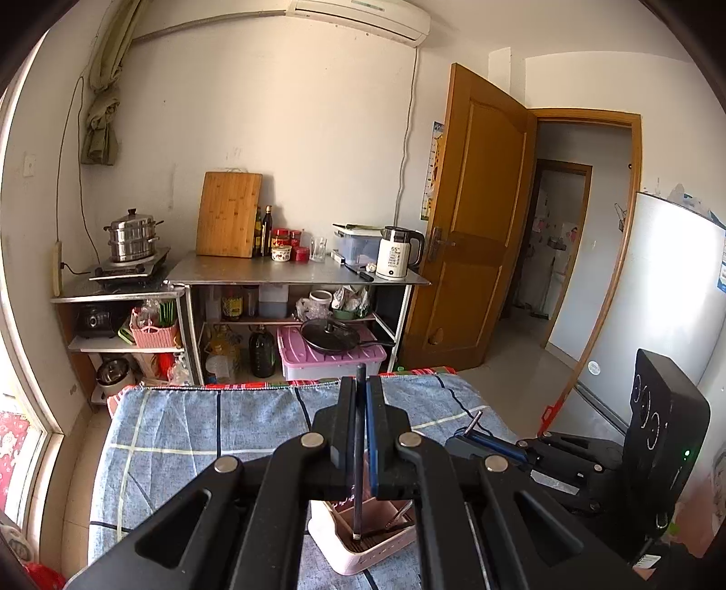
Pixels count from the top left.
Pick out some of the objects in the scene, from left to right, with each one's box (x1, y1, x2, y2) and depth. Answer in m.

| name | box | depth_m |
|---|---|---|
| stainless steel steamer pot | [103, 208, 163, 263] | 0.869 |
| pink plastic basket | [131, 324, 181, 348] | 0.926 |
| wooden cutting board | [196, 172, 262, 258] | 1.224 |
| clear plastic container | [205, 285, 222, 323] | 1.299 |
| clear plastic container | [242, 285, 259, 317] | 1.395 |
| dark glass bottle | [249, 326, 276, 378] | 1.522 |
| clear plastic container | [259, 285, 289, 319] | 1.435 |
| dark glass bottle | [261, 205, 273, 256] | 1.344 |
| pink plastic storage box | [277, 325, 386, 380] | 1.295 |
| black frying pan | [300, 318, 393, 355] | 1.360 |
| pink plastic basket | [308, 498, 416, 575] | 0.208 |
| clear plastic container | [335, 227, 382, 265] | 1.401 |
| white electric kettle | [376, 226, 425, 280] | 1.255 |
| brown wooden door | [401, 64, 536, 370] | 1.405 |

